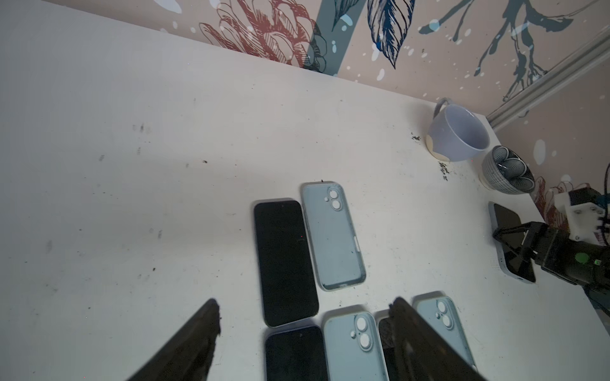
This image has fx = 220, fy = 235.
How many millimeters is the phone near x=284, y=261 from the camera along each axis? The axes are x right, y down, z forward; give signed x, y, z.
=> -25, 94, 287
